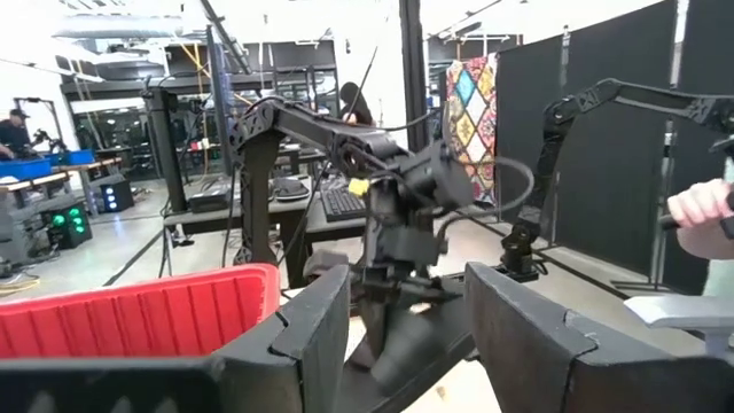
> distance from camera to the spot at x=177, y=106? No need to be exact.
116 cm
> Compute the depth of the spot at x=55, y=248 in camera coordinates. No need to be exact.
379 cm
> how far is it the spot at x=55, y=248 to the spot at x=188, y=226
No need to be exact.
378 cm
